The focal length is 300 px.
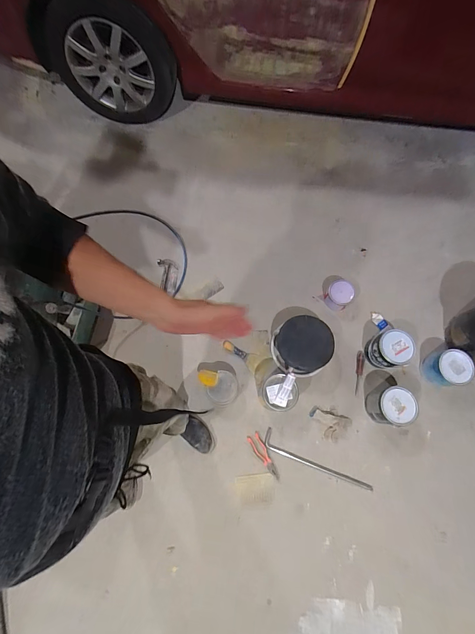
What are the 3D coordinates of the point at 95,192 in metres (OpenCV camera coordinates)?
(-0.734, -0.646, 1.572)

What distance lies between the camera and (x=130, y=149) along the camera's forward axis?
1661mm

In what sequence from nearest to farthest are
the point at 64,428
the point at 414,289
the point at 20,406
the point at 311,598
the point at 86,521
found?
1. the point at 20,406
2. the point at 64,428
3. the point at 86,521
4. the point at 311,598
5. the point at 414,289

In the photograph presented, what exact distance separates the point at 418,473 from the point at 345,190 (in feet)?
4.64

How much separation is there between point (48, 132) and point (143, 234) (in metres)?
0.79

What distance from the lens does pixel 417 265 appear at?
1.50m

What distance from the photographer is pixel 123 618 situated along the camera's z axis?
110.0 centimetres

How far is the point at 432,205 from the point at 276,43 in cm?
112.1

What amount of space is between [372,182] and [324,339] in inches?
39.73

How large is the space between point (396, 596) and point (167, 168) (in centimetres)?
221.2

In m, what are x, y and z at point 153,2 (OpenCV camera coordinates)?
(-0.309, -1.153, 1.113)

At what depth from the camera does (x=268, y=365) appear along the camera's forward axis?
55.96 inches

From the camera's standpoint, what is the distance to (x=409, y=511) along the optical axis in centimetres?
122.9

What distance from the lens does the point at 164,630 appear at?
110.2cm

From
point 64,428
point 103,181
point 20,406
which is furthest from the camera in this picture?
point 103,181

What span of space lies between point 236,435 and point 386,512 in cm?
67.2

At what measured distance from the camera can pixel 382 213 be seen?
1627 mm

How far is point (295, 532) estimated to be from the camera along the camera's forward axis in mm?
1206

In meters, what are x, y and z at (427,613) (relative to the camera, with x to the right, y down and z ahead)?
(0.717, 1.120, 1.149)

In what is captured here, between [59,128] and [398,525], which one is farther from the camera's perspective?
[59,128]

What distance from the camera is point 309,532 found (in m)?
1.20

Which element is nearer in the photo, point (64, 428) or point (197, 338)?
point (64, 428)

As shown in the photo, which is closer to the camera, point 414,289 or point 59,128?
point 414,289
